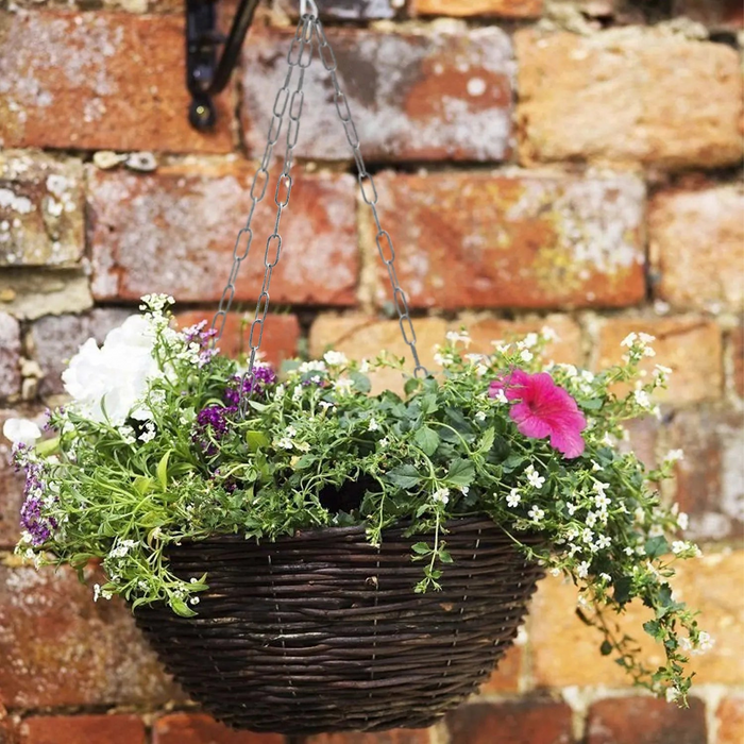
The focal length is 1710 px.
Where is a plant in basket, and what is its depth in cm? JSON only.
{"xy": [351, 514], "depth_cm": 121.6}
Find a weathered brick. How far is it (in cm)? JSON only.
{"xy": [514, 239], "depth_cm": 158.0}
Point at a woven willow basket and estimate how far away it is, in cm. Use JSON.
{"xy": [340, 627], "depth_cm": 121.2}
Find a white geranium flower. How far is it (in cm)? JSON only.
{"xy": [114, 373], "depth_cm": 129.6}
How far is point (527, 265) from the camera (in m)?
1.582
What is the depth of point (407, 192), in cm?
156.3
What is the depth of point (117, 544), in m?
1.212
